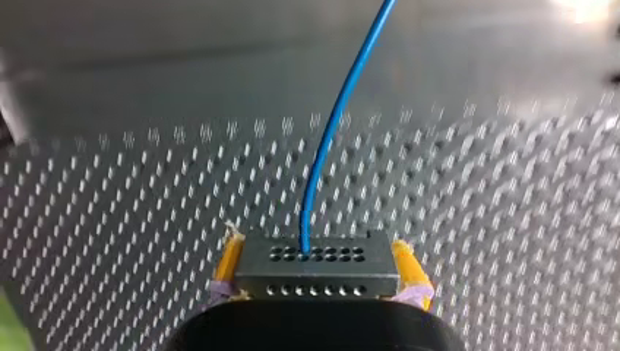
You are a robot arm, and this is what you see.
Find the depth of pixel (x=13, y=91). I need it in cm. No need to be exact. 32 cm
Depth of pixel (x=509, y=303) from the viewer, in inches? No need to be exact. 13 in
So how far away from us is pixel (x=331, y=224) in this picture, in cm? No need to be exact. 33 cm
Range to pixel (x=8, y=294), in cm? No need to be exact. 41 cm
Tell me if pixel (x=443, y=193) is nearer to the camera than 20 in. yes
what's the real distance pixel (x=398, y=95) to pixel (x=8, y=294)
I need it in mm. 395 mm
